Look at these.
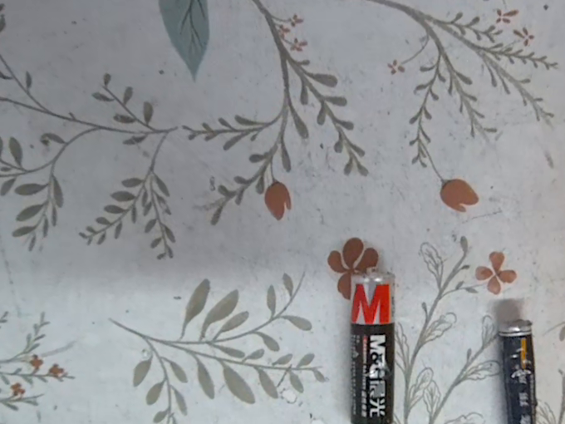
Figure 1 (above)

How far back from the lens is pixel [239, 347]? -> ~17.9 cm
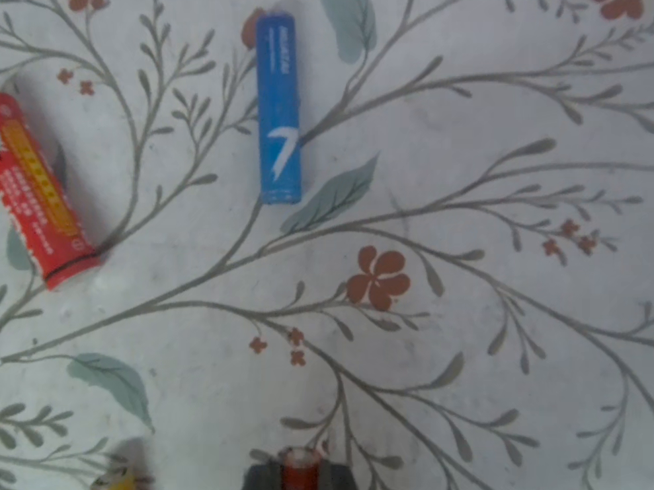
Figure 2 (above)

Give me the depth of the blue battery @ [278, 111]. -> ~10.6 cm
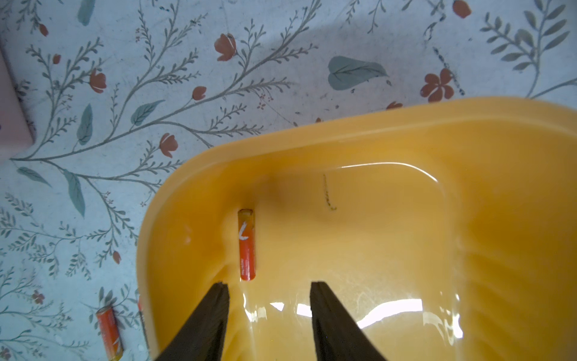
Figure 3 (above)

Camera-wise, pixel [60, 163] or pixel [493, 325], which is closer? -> Pixel [493, 325]
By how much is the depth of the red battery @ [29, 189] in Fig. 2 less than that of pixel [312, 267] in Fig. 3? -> 2.6 cm
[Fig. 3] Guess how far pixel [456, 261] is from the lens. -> ~11.2 cm
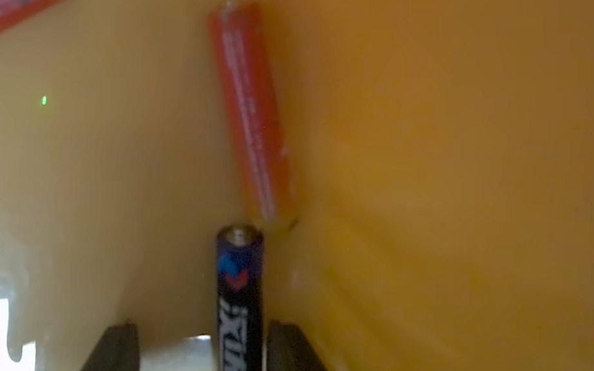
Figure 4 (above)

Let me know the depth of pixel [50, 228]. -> ~8.5 cm
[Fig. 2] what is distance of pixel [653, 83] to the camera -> ~11.6 cm
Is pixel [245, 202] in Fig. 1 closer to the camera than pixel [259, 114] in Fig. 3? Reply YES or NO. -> NO
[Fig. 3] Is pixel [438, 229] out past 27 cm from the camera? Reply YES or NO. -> NO
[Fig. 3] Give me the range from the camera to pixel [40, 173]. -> ~17.6 cm
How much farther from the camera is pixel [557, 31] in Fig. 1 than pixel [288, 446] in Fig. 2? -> 6.2 cm
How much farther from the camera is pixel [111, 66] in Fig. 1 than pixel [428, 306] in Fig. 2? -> 7.4 cm
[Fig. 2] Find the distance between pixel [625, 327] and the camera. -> ~11.6 cm
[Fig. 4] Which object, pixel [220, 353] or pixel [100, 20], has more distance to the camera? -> Pixel [220, 353]
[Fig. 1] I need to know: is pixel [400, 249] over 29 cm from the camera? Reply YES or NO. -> NO
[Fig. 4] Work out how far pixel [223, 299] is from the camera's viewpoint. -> ~9.3 cm
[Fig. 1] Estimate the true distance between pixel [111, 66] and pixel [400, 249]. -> ~10.3 cm
